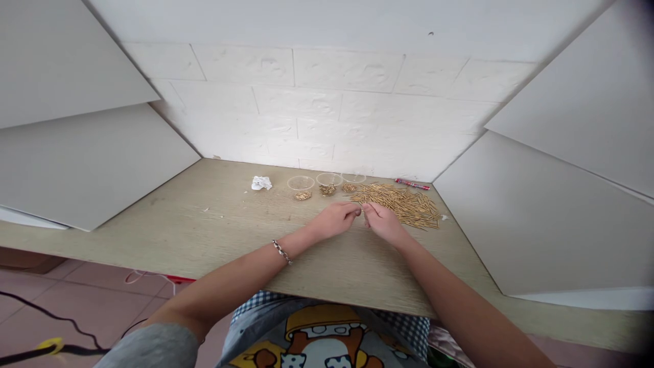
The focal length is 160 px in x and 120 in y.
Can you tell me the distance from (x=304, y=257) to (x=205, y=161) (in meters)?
0.549

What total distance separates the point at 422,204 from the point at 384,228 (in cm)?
22.6

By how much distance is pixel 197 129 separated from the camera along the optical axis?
1.601 ft

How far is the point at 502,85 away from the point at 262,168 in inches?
23.81

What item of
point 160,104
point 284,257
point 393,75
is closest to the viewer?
point 284,257

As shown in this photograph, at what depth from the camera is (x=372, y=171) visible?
0.518 metres

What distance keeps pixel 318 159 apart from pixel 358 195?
19.4 centimetres

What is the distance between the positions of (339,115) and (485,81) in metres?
0.268

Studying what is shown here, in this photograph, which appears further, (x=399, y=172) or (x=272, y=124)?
(x=399, y=172)

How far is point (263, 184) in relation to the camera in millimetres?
448

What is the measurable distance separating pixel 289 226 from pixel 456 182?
461 mm

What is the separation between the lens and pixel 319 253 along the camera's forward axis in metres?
0.308

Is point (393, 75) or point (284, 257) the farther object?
point (393, 75)

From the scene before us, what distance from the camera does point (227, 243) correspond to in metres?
0.318

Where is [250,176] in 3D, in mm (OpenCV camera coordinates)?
(-222, -34, 507)

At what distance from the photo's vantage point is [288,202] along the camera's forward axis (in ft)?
1.369

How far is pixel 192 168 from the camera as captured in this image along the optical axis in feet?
1.773

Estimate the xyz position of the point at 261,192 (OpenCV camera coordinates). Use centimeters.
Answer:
(-16.3, 2.6, 44.3)

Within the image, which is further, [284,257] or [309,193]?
[309,193]

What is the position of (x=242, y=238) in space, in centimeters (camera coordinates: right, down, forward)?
(-15.9, 14.2, 32.9)

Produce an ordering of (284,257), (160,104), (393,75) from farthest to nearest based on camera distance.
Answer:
1. (160,104)
2. (393,75)
3. (284,257)

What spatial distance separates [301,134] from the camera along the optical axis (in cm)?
44.2

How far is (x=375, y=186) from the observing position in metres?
0.489
